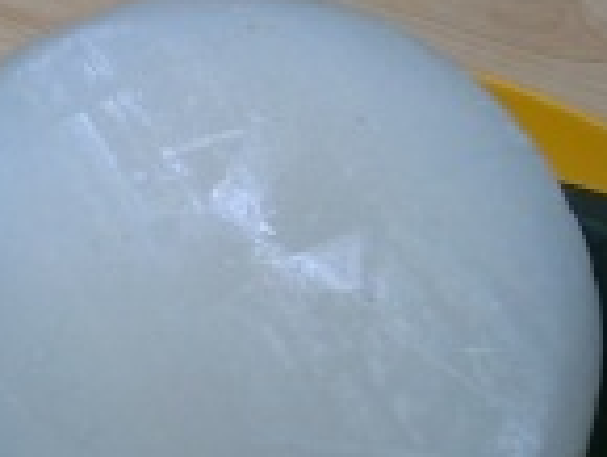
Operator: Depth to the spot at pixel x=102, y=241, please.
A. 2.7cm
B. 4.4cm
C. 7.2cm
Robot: C. 7.2cm
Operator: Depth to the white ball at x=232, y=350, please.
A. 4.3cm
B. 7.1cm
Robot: B. 7.1cm
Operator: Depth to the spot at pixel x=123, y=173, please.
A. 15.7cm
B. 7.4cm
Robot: B. 7.4cm
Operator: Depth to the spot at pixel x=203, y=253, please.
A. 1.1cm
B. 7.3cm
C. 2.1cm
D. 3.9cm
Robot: B. 7.3cm
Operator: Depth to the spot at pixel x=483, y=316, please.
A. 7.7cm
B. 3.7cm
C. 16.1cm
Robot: A. 7.7cm
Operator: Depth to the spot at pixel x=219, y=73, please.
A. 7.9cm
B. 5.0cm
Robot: A. 7.9cm
